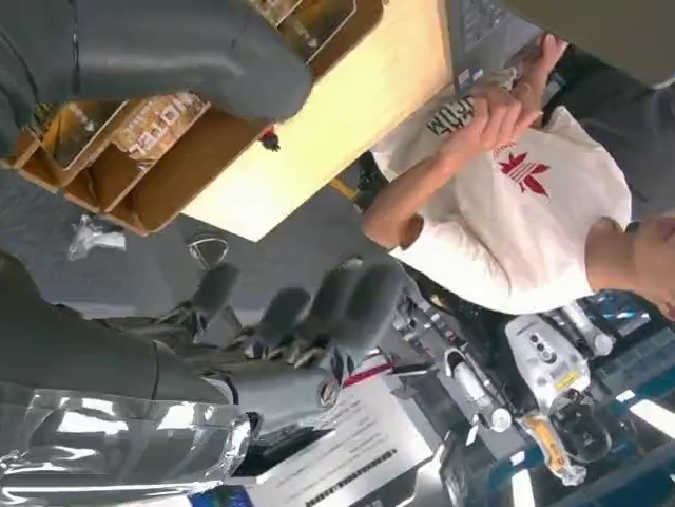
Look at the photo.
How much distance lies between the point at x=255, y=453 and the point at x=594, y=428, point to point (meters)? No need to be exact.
1.5

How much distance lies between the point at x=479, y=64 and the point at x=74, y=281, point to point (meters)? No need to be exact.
1.6

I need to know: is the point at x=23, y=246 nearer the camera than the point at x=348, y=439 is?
Yes.

